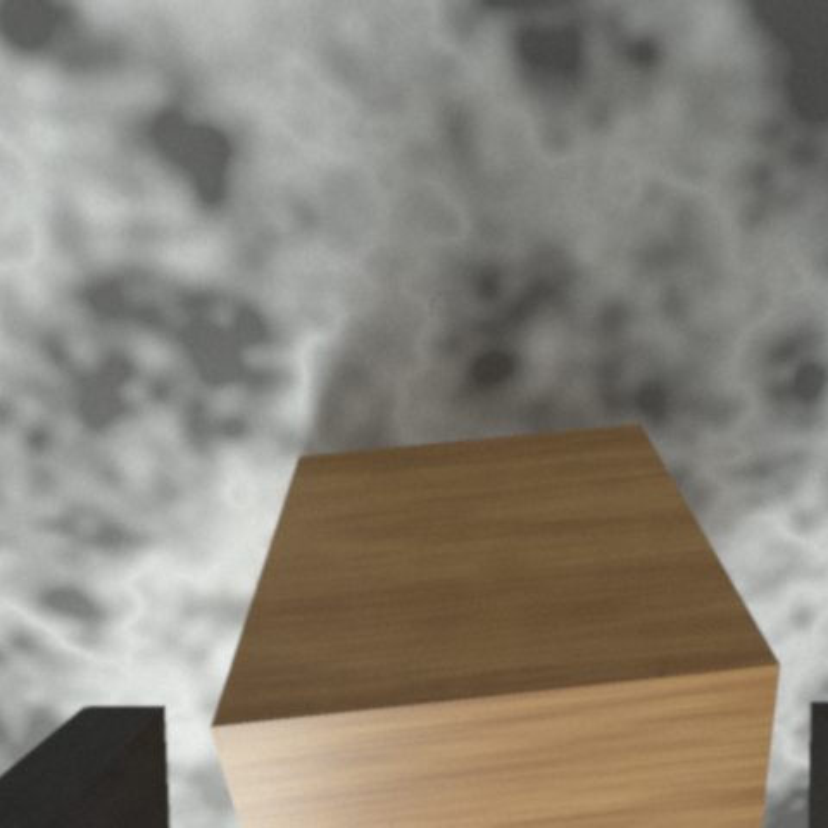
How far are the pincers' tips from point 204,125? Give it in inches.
3.6 inches
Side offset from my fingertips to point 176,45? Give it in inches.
1.6 inches to the left
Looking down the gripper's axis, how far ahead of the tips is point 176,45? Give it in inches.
0.7 inches
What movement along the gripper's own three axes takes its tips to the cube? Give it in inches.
0.0 inches to the right, 0.7 inches up and 0.2 inches back
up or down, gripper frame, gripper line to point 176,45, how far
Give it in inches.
3.5 inches up
